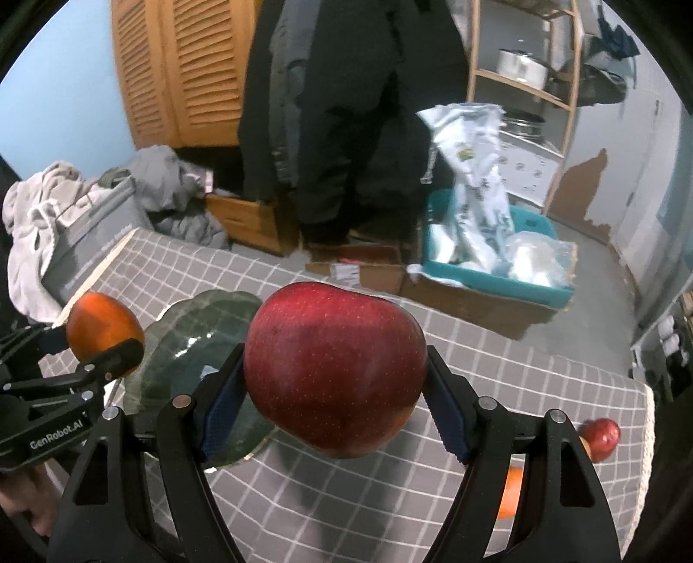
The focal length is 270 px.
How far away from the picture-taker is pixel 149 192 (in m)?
0.649

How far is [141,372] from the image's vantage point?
0.296 meters

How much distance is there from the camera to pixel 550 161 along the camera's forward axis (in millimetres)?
462

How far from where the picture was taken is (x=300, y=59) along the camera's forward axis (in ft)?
1.266

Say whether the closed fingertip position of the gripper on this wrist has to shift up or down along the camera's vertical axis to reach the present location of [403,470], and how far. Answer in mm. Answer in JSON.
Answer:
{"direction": "down", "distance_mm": 166}

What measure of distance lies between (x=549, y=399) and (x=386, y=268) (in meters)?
0.524

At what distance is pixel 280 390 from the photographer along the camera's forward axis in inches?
3.06

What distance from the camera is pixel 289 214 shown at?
869 millimetres

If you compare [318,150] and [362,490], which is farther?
[318,150]

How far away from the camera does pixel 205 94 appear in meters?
0.574

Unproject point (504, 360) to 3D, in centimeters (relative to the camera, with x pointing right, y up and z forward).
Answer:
(22.7, -10.7, 29.4)

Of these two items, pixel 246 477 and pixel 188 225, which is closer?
pixel 246 477

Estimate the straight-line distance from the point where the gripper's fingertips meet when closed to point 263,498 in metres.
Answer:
0.209

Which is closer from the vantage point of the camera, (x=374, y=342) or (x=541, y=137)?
(x=374, y=342)

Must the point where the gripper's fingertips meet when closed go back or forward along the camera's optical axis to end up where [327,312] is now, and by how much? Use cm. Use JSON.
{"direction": "back", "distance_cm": 4.5}

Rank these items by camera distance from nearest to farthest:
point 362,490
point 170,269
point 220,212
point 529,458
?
point 529,458 < point 362,490 < point 170,269 < point 220,212

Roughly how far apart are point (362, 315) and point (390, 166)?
55.2 centimetres

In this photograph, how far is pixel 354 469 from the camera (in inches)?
8.73

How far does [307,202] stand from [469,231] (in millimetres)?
348

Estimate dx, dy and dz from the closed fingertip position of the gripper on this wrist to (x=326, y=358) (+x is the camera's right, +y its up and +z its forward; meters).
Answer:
(-0.004, 0.014, -0.053)

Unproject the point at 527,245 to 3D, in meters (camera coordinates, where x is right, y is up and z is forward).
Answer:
(0.391, 0.071, 0.437)

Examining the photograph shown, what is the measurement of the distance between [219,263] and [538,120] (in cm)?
91.9

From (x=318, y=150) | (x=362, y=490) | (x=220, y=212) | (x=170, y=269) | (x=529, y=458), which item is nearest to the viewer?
(x=529, y=458)

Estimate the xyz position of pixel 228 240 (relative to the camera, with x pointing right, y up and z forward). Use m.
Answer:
(-0.419, 0.159, 0.986)

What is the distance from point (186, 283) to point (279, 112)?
389mm

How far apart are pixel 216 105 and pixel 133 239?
1.461 feet

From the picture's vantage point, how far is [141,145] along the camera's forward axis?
32.12 inches
